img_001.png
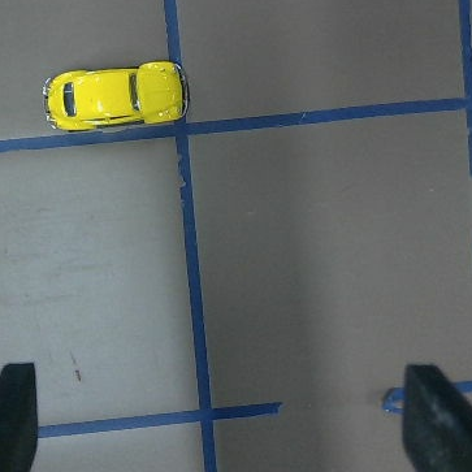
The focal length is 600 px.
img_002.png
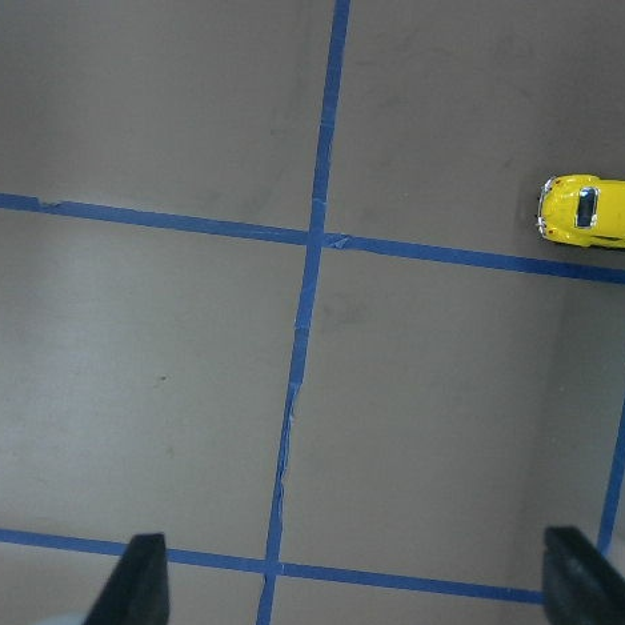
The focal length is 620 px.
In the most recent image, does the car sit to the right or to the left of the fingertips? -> right
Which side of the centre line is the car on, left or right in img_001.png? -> left
